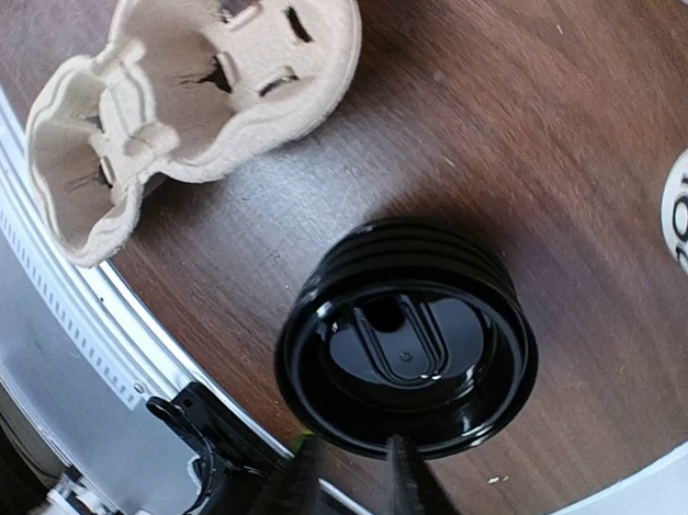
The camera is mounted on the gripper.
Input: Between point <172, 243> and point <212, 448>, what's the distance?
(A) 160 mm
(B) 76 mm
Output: (A) 160 mm
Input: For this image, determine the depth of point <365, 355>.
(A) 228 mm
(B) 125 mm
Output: (B) 125 mm
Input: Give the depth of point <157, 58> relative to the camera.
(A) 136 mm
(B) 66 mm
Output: (A) 136 mm
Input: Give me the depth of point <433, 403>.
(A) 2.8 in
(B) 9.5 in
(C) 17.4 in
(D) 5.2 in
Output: (D) 5.2 in
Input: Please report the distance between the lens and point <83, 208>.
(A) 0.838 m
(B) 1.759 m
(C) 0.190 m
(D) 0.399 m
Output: (C) 0.190 m
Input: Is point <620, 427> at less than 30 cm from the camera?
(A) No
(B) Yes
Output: (B) Yes
